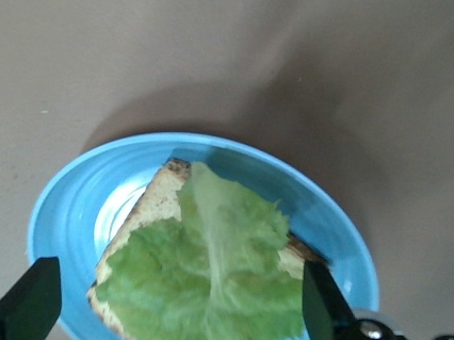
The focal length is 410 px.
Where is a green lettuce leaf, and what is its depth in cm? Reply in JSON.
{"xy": [196, 287], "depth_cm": 19.3}
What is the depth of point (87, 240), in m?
0.256
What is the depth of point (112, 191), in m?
0.235
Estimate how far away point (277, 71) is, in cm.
20.0
